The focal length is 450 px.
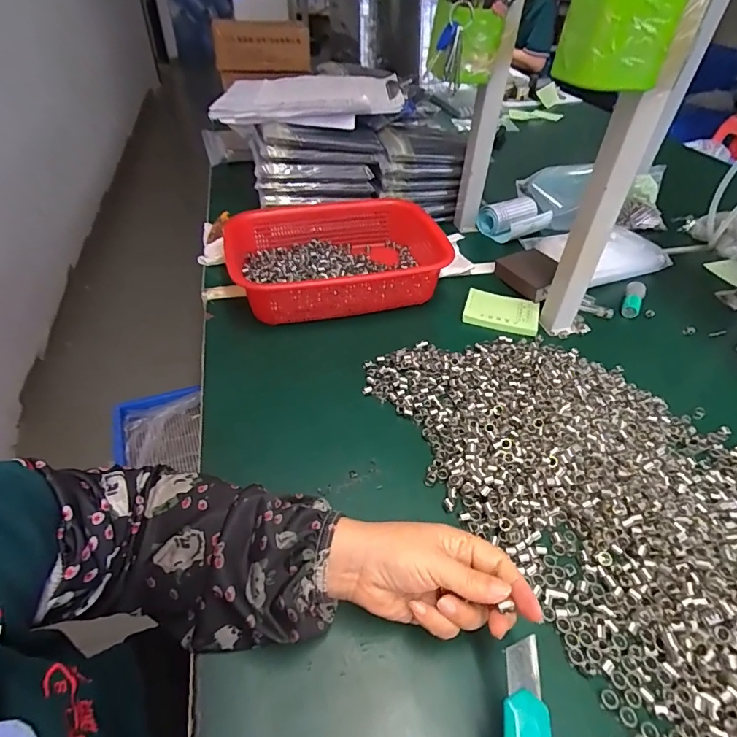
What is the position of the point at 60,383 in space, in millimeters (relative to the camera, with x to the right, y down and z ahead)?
(-1424, 69, 2082)

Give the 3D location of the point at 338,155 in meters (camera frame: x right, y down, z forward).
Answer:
(-0.049, -0.344, 0.726)

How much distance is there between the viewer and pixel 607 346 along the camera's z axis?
0.66 metres

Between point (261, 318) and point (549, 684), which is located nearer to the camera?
point (549, 684)

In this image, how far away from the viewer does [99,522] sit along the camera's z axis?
0.934 feet

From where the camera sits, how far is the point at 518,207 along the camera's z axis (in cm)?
79.8

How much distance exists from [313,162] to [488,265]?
0.32 meters

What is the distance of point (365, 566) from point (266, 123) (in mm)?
674

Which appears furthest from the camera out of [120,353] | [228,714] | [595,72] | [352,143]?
[120,353]

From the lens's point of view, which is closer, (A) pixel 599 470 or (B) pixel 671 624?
(B) pixel 671 624

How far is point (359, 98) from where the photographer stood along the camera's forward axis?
700 mm

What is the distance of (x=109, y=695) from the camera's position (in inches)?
18.12

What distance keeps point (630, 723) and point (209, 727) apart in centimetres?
26.7

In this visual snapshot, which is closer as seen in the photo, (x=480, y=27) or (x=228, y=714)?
(x=228, y=714)

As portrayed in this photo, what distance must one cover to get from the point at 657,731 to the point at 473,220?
72.5cm

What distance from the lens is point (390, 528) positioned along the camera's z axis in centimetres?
31.2

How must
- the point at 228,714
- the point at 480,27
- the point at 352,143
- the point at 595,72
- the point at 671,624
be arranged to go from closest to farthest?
the point at 228,714 → the point at 671,624 → the point at 595,72 → the point at 480,27 → the point at 352,143

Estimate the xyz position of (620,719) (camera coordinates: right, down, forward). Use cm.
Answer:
(16.2, 22.6, 28.9)

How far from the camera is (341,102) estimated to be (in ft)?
2.36

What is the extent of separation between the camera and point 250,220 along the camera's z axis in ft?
2.16

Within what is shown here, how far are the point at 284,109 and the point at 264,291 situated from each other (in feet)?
1.22

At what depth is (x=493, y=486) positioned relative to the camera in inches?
15.82

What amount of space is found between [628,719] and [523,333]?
15.74 inches
